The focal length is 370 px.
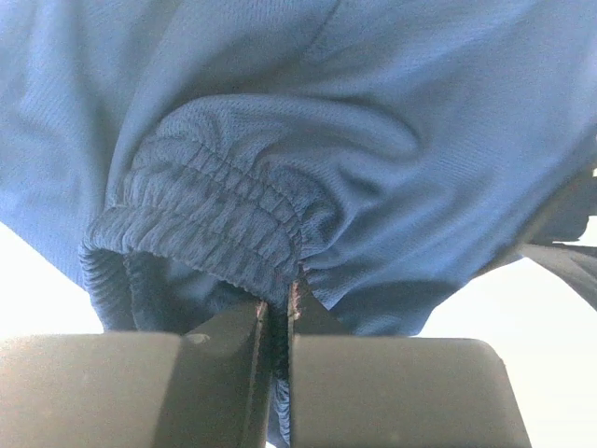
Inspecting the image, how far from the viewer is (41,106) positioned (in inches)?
4.81

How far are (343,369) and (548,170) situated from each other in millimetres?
221

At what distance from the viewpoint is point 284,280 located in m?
0.117

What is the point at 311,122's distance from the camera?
0.134m

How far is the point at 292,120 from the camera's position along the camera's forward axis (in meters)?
0.131

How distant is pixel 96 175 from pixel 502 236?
216 mm

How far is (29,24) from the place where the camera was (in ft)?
0.379

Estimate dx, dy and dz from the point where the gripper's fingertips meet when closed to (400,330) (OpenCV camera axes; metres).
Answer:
(0.066, 0.044, 0.064)

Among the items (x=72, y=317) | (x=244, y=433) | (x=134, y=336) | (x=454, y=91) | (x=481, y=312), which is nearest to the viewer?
(x=134, y=336)

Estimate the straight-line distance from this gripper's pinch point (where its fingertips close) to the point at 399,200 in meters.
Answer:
0.064

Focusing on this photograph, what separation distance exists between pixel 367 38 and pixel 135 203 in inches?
3.88

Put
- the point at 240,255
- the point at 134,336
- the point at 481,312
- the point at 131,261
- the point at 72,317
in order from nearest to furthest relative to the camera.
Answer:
the point at 134,336, the point at 240,255, the point at 131,261, the point at 72,317, the point at 481,312

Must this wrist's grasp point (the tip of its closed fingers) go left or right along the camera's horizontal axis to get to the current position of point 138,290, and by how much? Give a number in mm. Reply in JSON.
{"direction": "left", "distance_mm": 55}

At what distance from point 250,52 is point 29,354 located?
0.379ft

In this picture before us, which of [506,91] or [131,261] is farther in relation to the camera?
[506,91]

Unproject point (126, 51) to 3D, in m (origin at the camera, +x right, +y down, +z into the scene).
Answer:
(-0.060, -0.061, 0.126)

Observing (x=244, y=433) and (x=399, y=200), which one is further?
(x=399, y=200)

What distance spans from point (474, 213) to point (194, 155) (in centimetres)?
14.9

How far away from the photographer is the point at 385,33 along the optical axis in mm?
132

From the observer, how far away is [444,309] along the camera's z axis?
279 mm

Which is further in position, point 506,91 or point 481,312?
point 481,312

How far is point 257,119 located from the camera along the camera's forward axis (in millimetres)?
124

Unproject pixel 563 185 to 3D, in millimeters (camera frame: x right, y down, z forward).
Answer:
(155, -25, 211)

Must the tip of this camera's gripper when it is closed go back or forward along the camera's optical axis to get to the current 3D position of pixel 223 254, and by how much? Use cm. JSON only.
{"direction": "back", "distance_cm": 4.3}

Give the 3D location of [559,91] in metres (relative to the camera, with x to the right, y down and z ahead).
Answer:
(0.124, -0.065, 0.173)

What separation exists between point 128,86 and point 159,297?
0.261 feet

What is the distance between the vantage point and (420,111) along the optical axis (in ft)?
0.504
